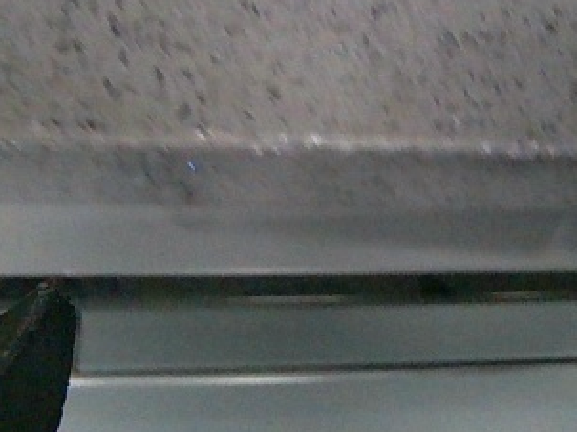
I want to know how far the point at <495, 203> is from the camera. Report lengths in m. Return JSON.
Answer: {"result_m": 0.159}
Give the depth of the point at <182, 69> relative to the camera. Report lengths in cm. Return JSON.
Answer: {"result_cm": 14.7}
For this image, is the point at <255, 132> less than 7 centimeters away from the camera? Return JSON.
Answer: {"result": false}
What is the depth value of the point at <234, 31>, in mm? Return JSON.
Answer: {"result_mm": 150}
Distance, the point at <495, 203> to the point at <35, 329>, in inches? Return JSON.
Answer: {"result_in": 4.0}
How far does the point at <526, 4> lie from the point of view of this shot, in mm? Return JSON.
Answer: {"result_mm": 160}
